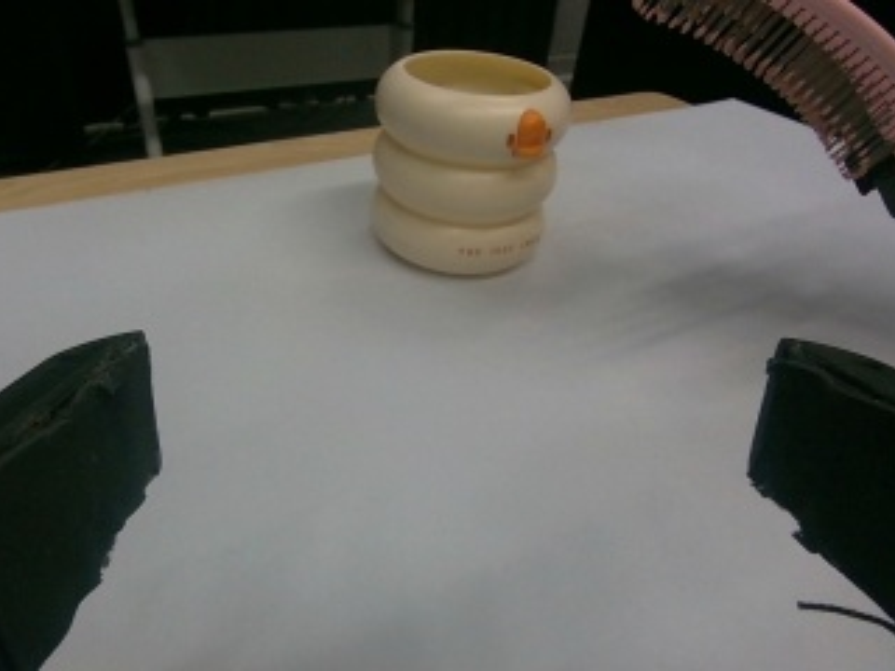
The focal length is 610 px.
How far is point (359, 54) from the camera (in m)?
1.78
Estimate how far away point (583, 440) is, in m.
0.25
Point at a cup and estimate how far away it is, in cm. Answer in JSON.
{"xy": [471, 160], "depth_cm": 29.5}
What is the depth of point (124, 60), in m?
1.61
